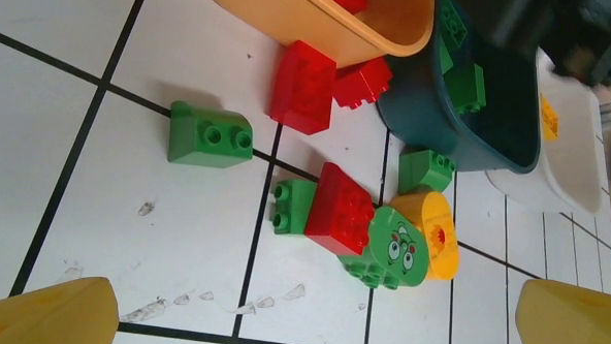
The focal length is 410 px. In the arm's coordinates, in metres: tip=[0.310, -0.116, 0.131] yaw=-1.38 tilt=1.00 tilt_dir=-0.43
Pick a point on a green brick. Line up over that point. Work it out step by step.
Green brick: at (207, 137)
Going straight down, the gripper lands at: (131, 285)
Gap right in the image: about 0.016 m
Gap up in the image: about 0.065 m
Image right, in the arm's axes = (cos(yaw), sin(yaw)) = (cos(-1.38), sin(-1.38)) = (0.190, -0.982)
Image up, in the arm's axes = (-sin(yaw), cos(yaw)) = (0.982, 0.190)
Move = gap right * image right + gap up * image up = 0.016 * (0.190, -0.982) + 0.065 * (0.982, 0.190) = (0.067, -0.003) m
Goal = tip + move = (0.310, -0.116) + (0.067, -0.003) = (0.377, -0.119) m
Distance to move = sqrt(0.067^2 + (-0.003)^2) = 0.067 m
Lined up before moving (within 0.02 m)? 0.067 >= 0.02, so no
